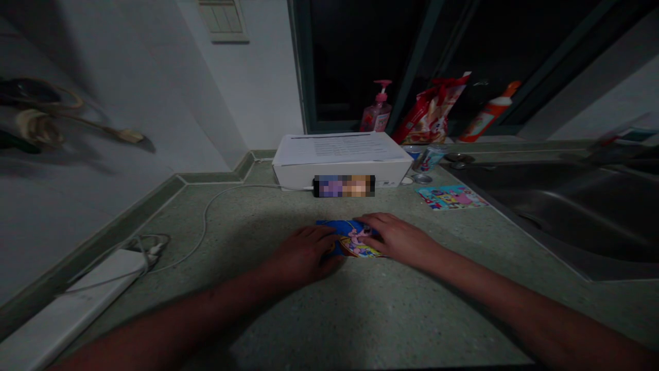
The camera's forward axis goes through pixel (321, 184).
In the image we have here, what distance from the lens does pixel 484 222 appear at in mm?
364

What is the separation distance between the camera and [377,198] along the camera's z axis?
1.434 ft

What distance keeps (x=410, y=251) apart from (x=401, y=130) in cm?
57.5

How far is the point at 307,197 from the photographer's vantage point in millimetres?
447

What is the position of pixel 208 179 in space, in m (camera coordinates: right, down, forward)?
(-0.358, -0.021, 0.506)

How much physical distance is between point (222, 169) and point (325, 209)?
35.9cm

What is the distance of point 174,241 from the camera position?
1.150 ft

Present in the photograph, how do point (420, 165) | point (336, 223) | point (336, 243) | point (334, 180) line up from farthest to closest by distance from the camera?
point (420, 165), point (334, 180), point (336, 223), point (336, 243)

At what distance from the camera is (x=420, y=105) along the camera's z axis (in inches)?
20.62

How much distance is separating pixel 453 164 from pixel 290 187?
562 millimetres

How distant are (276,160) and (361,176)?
0.22 m

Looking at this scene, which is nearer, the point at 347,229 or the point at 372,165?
the point at 347,229

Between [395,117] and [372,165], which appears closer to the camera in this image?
[372,165]

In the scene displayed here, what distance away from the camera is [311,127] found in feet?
2.13

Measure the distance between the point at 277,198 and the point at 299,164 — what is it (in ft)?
0.48

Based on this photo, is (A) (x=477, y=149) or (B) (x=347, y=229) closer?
(B) (x=347, y=229)

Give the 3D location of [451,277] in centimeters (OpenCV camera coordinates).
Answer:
(17.9, 16.7, 21.7)

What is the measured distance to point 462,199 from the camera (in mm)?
424

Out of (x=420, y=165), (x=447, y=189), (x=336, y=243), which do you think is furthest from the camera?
(x=420, y=165)

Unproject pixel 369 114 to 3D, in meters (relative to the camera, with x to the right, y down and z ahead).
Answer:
(0.163, -0.312, 0.534)

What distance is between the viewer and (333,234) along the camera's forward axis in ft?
1.09

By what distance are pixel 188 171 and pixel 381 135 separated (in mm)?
623

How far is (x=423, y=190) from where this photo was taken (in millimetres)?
461
